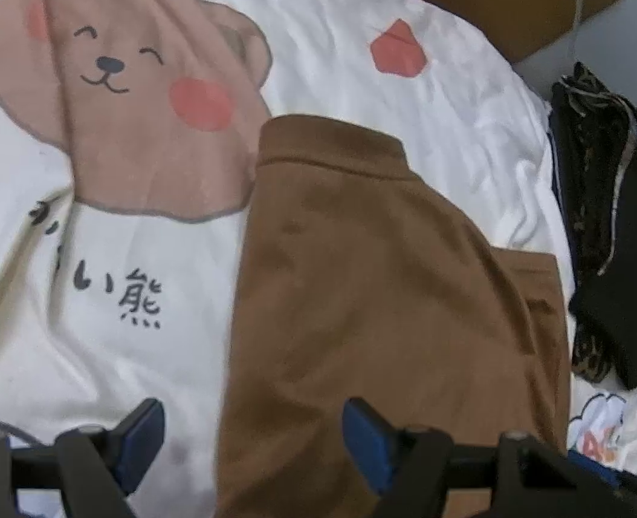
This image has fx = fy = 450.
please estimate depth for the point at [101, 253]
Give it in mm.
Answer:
189 millimeters
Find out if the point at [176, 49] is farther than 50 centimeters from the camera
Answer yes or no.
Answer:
no
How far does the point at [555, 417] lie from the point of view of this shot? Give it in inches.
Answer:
11.6 inches
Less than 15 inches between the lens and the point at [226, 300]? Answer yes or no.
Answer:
yes
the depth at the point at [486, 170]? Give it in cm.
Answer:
38.4 centimeters
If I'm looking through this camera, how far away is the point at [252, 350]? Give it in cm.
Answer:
19.9 centimeters
